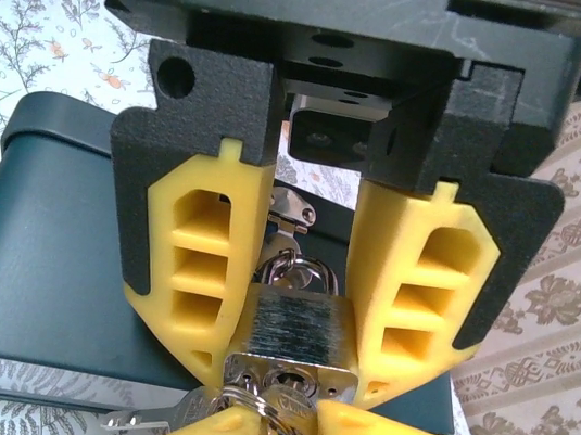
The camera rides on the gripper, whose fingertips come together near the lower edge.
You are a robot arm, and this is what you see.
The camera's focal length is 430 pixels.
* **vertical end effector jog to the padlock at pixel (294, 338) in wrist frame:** up: 0.6 in
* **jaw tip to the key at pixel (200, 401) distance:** 0.9 in
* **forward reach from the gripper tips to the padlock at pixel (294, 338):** 0.4 in
